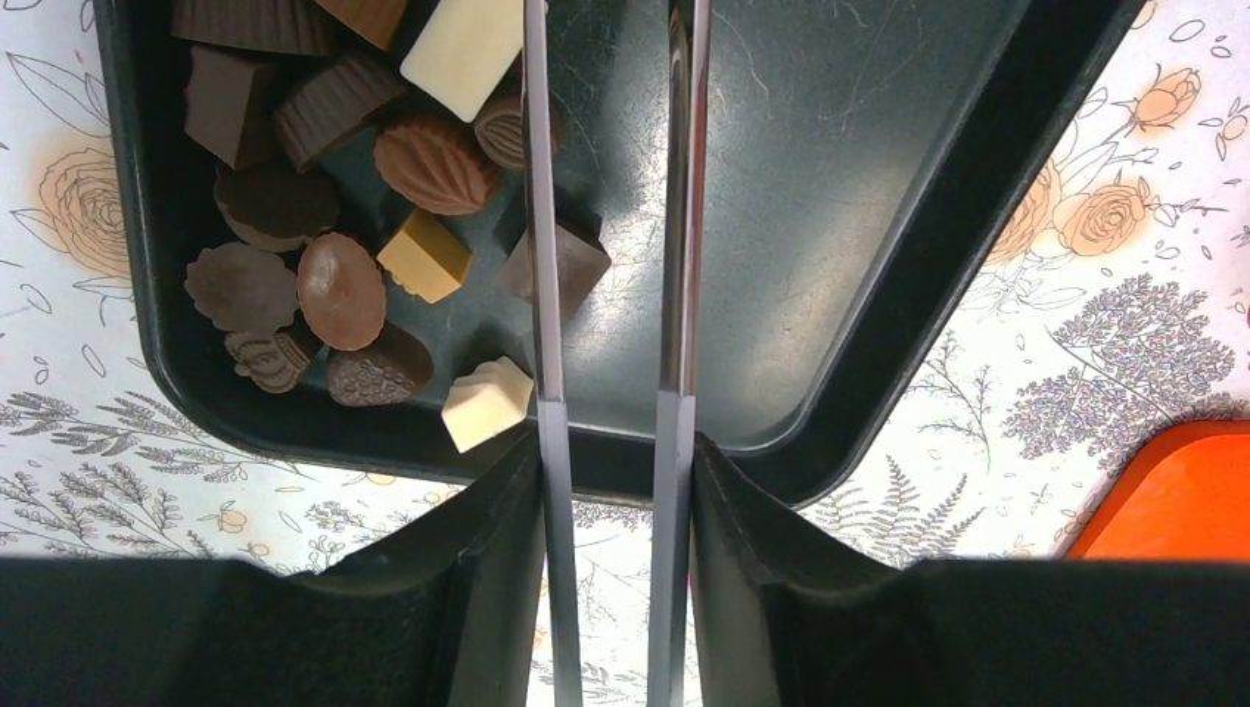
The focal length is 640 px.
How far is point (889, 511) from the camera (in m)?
0.291
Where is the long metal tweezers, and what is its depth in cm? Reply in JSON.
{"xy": [566, 585], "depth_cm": 12.8}
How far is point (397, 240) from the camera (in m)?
0.178
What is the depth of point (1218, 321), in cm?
24.8
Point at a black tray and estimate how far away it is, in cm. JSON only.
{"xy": [896, 103], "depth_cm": 19.0}
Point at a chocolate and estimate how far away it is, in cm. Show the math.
Pixel: (341, 287)
Edges: (317, 239), (365, 345)
Span in the image = sqrt((365 - 317)^2 + (345 - 239)^2) = 116 px
True span ≈ 3.4 cm
Distance = focal length * true span / span in the image = 640 * 3.4 / 116 = 18.8 cm
